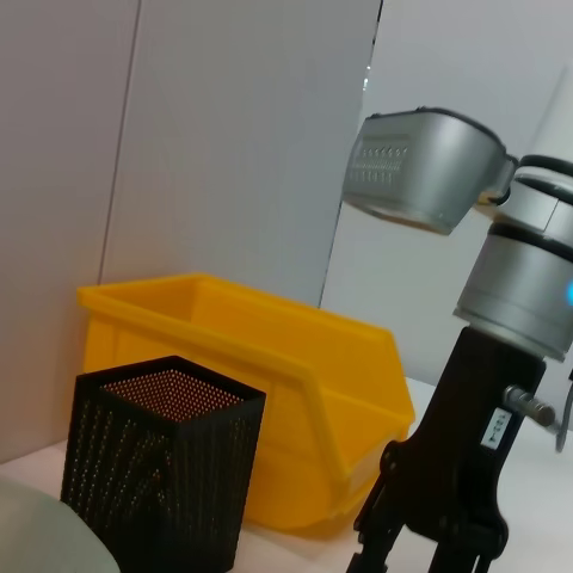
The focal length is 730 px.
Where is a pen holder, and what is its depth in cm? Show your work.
Pixel: (161, 479)
Endpoints: (67, 453), (250, 478)
Apparent size = sqrt((250 - 67)^2 + (478 - 453)^2) = 185 px
Physical size: about 9.9 cm
Distance from the camera = focal length * physical size / apparent size = 730 * 9.9 / 185 = 39.1 cm
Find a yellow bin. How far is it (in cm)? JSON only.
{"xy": [263, 358], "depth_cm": 45.4}
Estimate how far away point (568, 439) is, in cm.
78.7
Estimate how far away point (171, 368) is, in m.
0.440
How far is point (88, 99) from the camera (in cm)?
47.8
